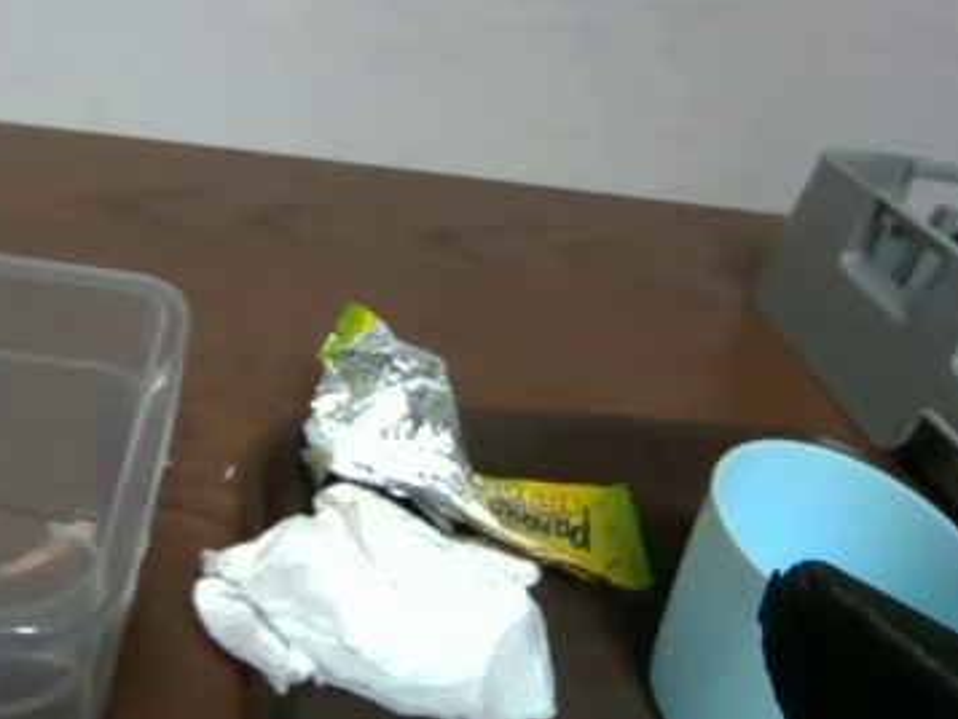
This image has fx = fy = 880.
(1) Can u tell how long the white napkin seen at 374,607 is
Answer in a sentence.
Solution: At full length, the white napkin seen at 374,607 measures close to 115 millimetres.
